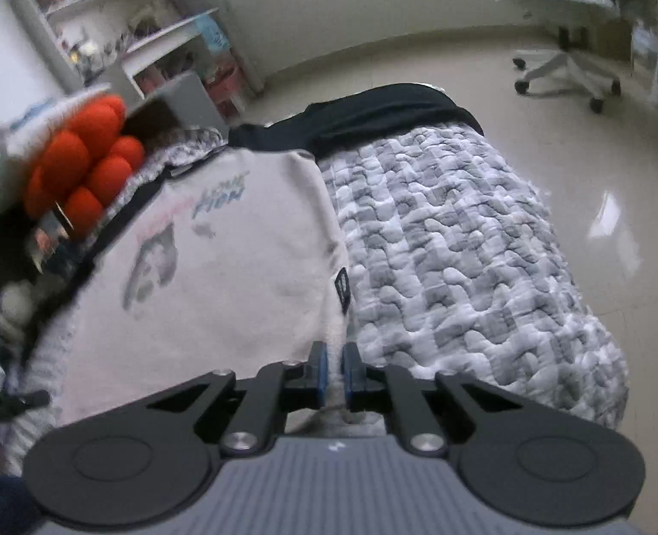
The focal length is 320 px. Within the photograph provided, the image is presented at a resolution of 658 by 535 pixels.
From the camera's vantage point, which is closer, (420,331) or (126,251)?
(420,331)

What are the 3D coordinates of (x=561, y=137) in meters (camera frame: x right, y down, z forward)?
(0.782, -0.445, 0.796)

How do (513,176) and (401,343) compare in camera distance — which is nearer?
(401,343)

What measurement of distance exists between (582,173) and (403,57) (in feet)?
4.376

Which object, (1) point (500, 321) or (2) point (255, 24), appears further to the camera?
(2) point (255, 24)

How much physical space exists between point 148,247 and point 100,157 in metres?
0.438

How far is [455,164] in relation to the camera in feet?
0.883

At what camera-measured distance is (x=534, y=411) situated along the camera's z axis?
0.059m

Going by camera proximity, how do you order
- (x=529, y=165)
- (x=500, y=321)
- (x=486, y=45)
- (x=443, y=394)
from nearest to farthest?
(x=443, y=394) < (x=500, y=321) < (x=529, y=165) < (x=486, y=45)

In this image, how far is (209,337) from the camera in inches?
9.82

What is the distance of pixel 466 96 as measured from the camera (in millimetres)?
1104

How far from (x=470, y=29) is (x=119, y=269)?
226.0 centimetres

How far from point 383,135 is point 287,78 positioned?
6.665ft

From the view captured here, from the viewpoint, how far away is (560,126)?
823mm

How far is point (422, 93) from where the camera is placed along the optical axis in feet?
1.215

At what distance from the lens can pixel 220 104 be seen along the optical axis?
5.924ft

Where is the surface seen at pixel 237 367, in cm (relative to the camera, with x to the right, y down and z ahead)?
(-6.8, 7.4, 22.2)

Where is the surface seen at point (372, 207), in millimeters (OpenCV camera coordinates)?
(38, -53, 272)

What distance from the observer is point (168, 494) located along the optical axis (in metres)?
0.038

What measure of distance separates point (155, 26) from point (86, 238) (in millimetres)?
1684

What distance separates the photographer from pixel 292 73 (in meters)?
1.920

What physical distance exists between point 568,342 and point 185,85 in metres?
0.930

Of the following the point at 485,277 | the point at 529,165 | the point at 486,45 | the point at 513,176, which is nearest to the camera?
the point at 485,277
